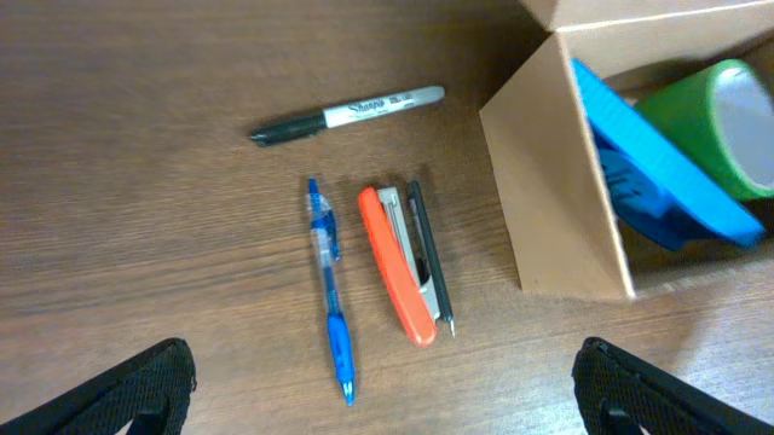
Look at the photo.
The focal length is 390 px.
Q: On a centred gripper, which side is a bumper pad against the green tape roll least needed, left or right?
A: left
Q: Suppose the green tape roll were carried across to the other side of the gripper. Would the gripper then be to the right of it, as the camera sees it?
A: yes
